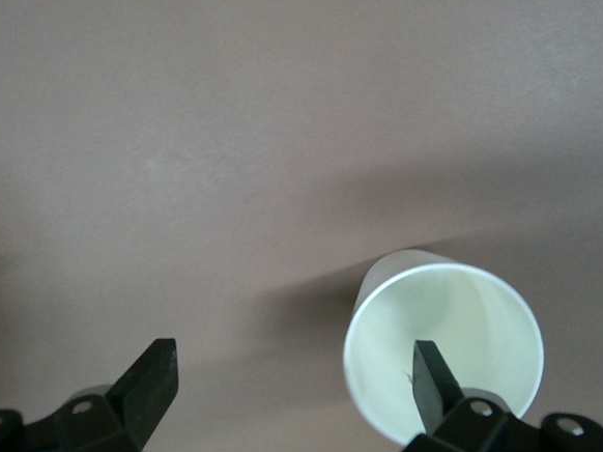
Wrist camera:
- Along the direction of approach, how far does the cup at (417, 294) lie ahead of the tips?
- 2.8 in
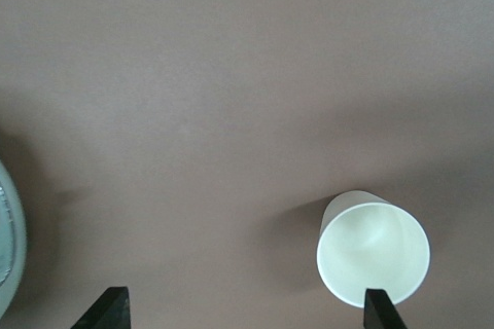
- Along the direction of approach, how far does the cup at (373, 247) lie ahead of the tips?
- 7.3 in
